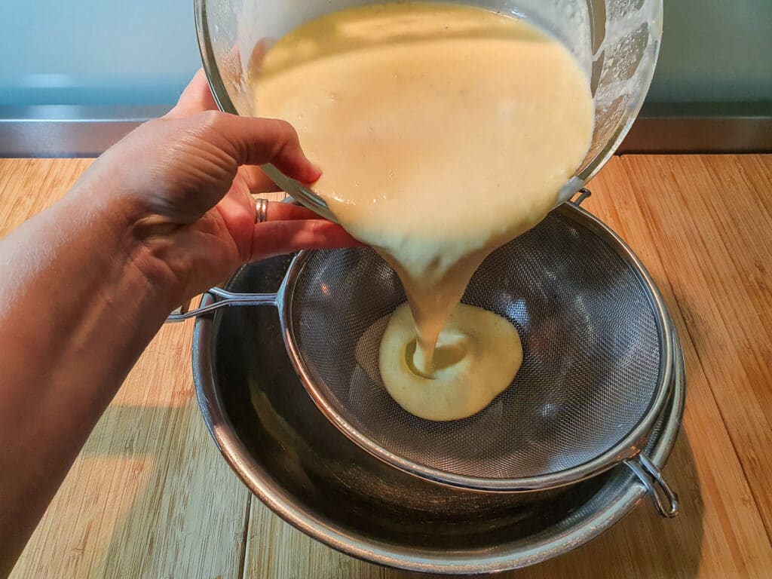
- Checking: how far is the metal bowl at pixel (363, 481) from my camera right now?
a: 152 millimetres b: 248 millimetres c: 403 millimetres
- c
